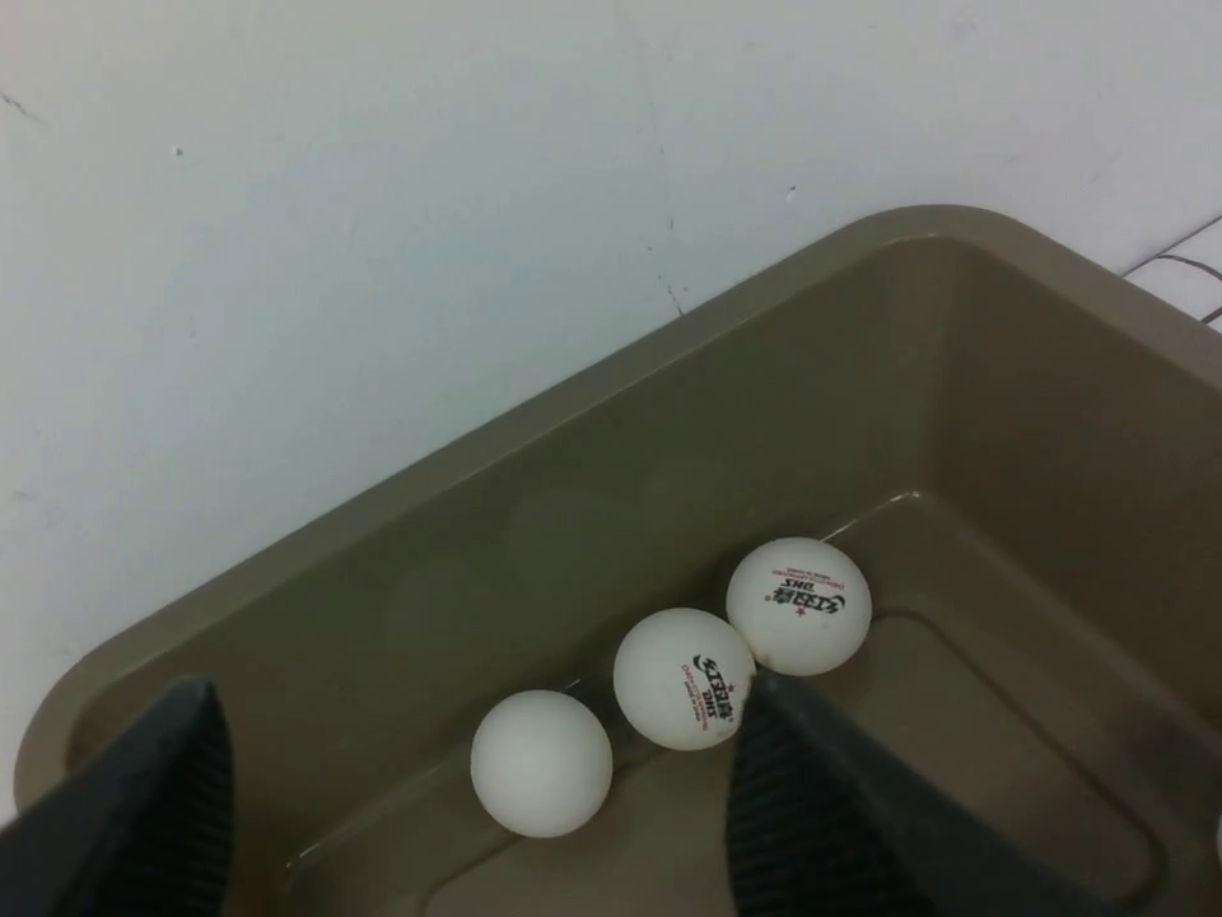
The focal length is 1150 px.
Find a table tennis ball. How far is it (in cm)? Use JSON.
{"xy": [542, 753], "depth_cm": 30.2}
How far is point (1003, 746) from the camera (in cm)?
30.5
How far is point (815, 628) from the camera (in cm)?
30.8
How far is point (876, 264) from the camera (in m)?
0.31
